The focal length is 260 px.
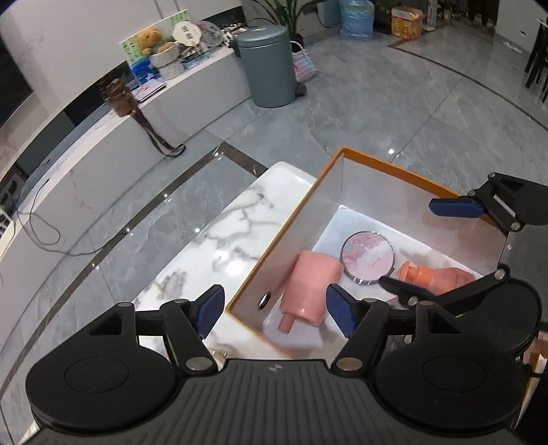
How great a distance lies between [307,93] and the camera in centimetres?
122.2

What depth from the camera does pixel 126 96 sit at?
84.3cm

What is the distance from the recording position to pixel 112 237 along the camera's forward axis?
0.962 meters

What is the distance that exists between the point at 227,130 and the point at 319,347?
112.4cm

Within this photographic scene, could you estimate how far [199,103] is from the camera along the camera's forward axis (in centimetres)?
109.0

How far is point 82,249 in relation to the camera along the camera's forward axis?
0.969m

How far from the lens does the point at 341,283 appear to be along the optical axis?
0.980ft

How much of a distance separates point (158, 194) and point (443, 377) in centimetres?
114.2

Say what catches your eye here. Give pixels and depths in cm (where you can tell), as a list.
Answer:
- orange pump bottle [432, 276]: 25.0 cm
- orange-rimmed white box [377, 164]: 25.2 cm
- round pink compact mirror [367, 257]
- marble table [219, 246]: 35.4 cm
- pink bottle [310, 282]: 25.5 cm

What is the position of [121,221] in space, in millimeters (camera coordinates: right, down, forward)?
(-693, -32, 998)

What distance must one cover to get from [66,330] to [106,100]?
1.137 metres

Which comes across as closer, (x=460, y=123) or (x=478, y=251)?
(x=478, y=251)

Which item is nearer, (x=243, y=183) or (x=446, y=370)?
(x=446, y=370)

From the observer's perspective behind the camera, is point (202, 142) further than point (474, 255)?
Yes

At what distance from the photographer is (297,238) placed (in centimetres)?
25.9

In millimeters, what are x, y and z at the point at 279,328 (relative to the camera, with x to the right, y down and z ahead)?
(4, 111, 270)

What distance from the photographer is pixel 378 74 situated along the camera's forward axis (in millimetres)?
1253

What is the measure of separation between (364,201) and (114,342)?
1.025 feet
